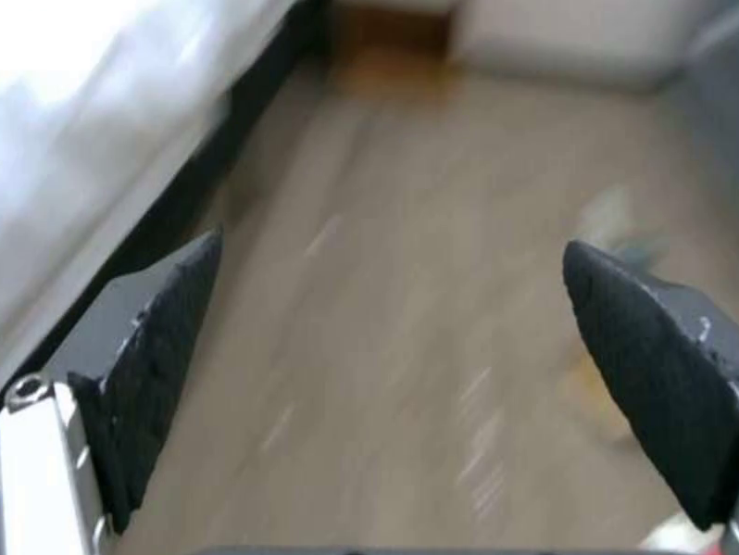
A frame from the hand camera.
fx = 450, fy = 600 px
Checking pixel x=419, y=136 against pixel x=598, y=90, the farther from the camera turns out to be pixel x=598, y=90.
The estimated depth of pixel x=732, y=23 from the camera is 1.35 m.
From the lens, pixel x=247, y=332 is about 0.90 m away.
